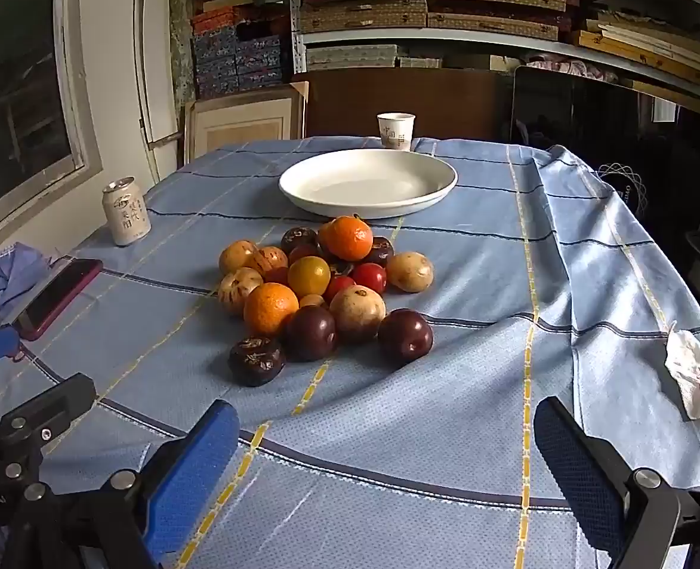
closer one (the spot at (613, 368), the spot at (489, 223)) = The spot at (613, 368).
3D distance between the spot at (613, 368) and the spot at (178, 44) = 207.3 cm.
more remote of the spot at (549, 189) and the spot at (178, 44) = The spot at (178, 44).
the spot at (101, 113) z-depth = 118.2 cm.
